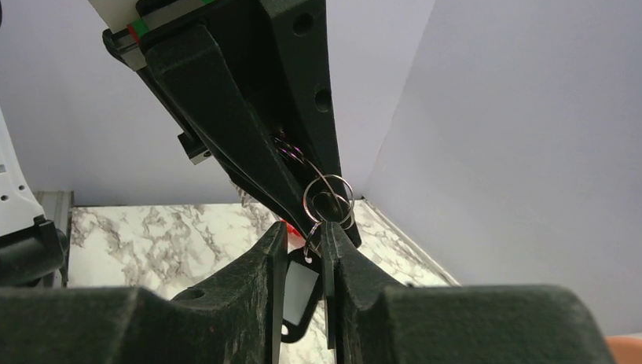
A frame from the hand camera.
The point at 481,103 lies at roughly 73 centimeters from the camera.
The point at 32,165 lies at roughly 60 centimeters from the camera.
The point at 298,147 lies at roughly 16 centimeters from the camera.
